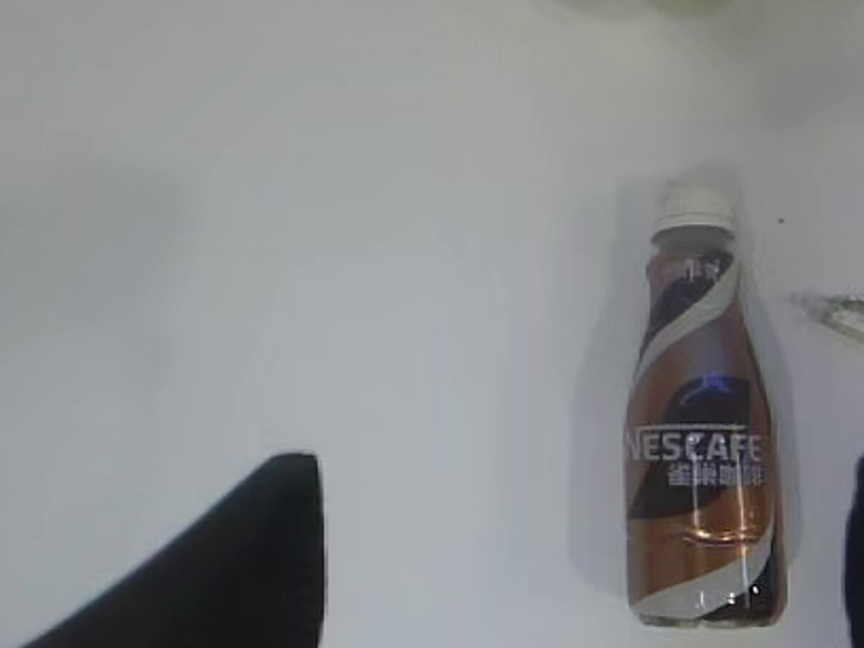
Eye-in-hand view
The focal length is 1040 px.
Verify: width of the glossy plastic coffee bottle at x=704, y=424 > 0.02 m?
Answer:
yes
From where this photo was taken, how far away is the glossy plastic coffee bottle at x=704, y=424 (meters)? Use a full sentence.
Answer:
The distance from the camera to the glossy plastic coffee bottle at x=704, y=424 is 0.373 m.
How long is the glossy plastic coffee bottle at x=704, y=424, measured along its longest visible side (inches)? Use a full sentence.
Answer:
The maximum extent of the glossy plastic coffee bottle at x=704, y=424 is roughly 5.7 in.
